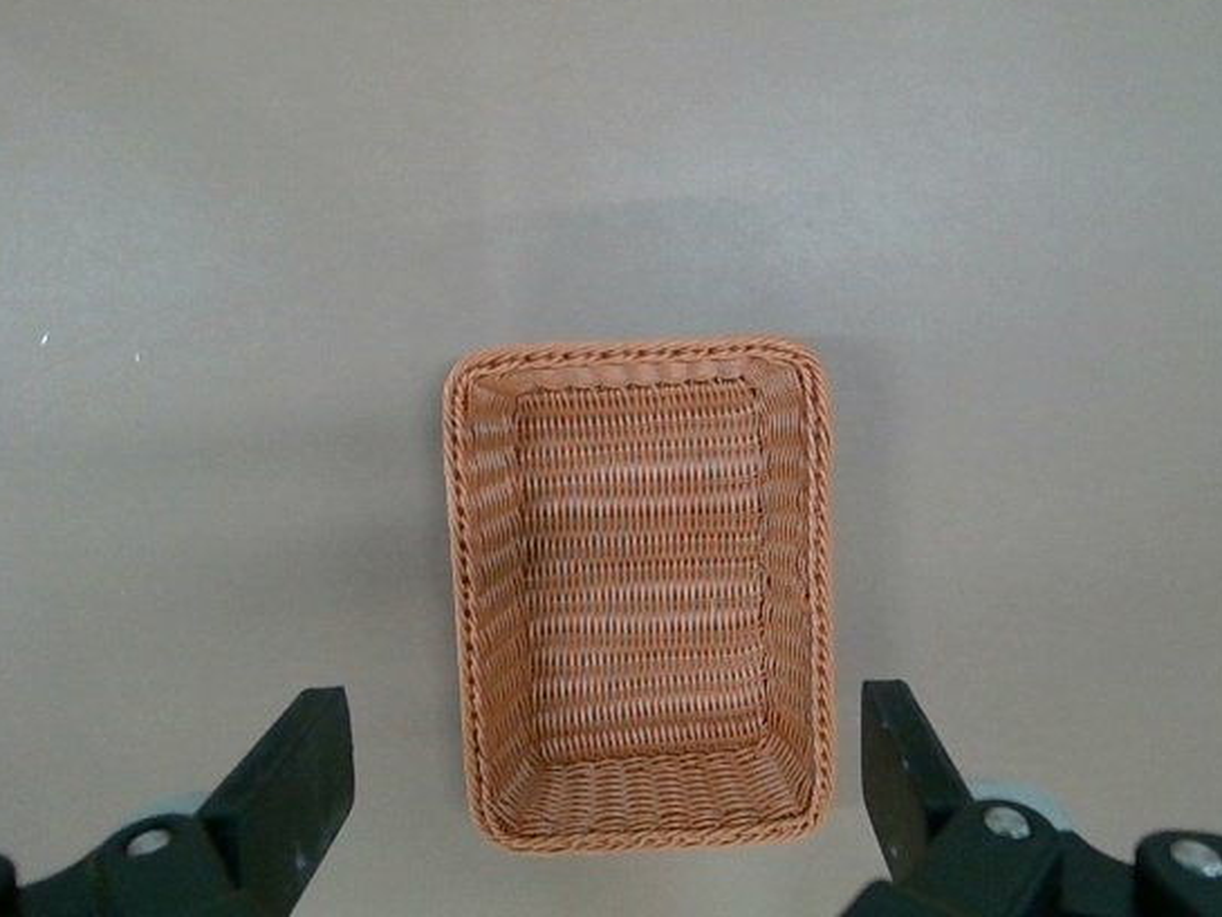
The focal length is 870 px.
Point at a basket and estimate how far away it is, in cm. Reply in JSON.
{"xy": [637, 485], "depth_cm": 60.0}
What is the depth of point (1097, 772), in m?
0.631
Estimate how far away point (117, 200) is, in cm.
58.3
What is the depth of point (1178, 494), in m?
0.610
